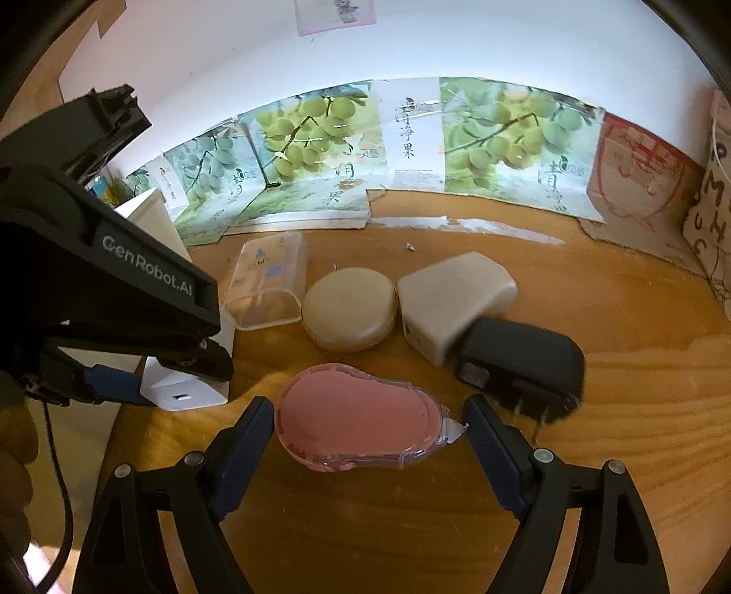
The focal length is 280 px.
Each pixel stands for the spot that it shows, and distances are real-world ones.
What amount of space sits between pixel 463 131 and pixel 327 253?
0.172 meters

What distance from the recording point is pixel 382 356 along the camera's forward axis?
144 mm

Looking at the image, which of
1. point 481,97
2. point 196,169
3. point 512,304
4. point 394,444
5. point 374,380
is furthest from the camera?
point 196,169

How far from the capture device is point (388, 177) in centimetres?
25.9

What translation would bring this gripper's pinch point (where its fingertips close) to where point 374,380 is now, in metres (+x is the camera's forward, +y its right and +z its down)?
(-0.008, 0.001, -0.012)

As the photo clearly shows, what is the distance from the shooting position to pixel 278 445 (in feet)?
0.405

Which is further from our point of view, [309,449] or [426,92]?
[426,92]

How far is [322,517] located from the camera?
3.97 inches

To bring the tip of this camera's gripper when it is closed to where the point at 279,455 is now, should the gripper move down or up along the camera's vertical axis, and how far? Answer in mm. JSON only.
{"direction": "down", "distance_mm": 27}

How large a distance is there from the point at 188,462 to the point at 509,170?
0.315 meters

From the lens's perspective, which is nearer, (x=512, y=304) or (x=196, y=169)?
(x=512, y=304)

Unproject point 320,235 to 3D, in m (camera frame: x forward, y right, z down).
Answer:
(0.217, -0.039, -0.070)

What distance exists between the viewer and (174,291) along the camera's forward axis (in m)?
0.064

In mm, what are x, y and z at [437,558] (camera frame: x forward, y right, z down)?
(83, 28, 96)

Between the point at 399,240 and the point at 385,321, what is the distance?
0.084 m

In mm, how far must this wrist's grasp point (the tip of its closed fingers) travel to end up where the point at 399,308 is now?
51

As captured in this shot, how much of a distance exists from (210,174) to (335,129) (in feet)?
0.628

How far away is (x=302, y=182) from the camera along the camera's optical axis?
288 millimetres

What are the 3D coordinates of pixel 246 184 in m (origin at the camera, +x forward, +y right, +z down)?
(0.304, -0.158, -0.177)

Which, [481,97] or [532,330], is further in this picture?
[481,97]

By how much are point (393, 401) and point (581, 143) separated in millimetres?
281

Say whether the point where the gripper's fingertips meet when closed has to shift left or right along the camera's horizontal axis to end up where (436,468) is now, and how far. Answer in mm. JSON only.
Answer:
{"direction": "right", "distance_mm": 27}

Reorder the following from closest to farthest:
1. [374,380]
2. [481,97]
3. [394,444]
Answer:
[394,444] → [374,380] → [481,97]

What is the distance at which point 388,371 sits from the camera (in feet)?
0.456

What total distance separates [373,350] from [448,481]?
76 mm

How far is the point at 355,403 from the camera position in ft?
0.376

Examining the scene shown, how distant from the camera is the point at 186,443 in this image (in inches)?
5.01
